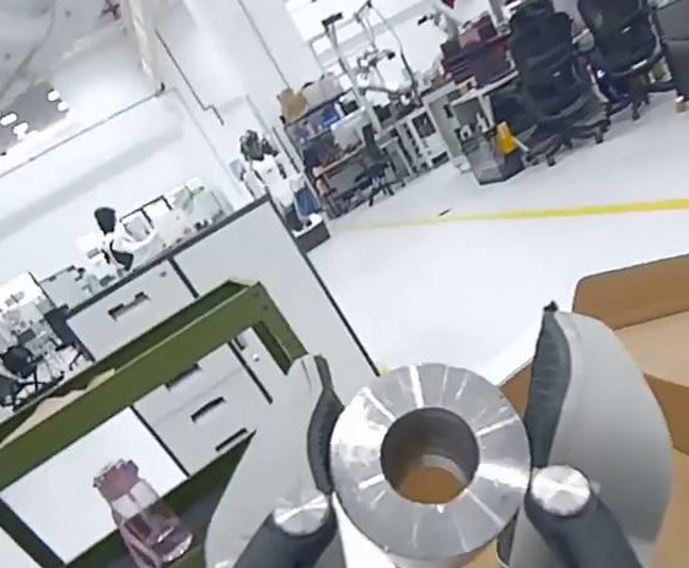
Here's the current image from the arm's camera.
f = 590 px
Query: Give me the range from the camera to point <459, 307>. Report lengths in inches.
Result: 97.4 in.
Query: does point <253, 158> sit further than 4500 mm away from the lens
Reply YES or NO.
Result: YES.
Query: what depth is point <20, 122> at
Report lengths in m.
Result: 6.480 m.
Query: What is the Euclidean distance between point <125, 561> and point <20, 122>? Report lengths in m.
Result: 6.324 m.
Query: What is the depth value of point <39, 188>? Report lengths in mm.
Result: 6357 mm.
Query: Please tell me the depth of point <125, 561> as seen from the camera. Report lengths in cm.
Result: 118.5 cm.
